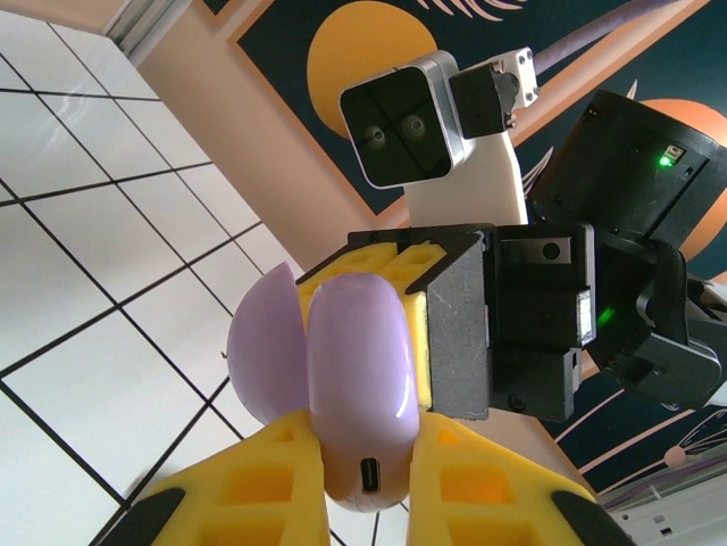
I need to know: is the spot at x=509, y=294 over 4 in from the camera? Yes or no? yes
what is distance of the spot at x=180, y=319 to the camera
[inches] The camera is 14.9 in from the spot at x=180, y=319.
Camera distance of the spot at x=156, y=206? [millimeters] I'd say 441 mm.
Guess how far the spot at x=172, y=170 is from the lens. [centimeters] About 50.2 cm.
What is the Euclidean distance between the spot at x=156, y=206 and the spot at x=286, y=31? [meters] Roughly 0.322 m.
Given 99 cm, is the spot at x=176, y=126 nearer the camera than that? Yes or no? yes
